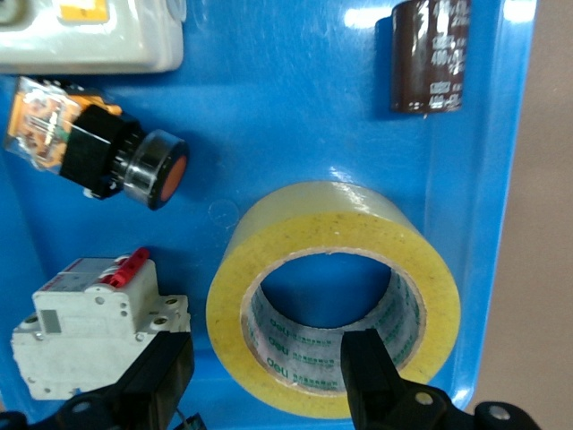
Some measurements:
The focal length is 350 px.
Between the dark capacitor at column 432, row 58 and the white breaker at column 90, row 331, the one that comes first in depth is the dark capacitor.
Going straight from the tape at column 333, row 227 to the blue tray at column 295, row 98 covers 67mm.
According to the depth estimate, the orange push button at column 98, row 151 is 140mm from the camera.
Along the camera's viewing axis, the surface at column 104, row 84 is 158mm out.
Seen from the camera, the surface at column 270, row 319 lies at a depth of 193mm.
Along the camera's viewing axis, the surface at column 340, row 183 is 175mm out.
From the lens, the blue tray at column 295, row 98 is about 161mm away.
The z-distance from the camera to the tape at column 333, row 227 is 134mm.
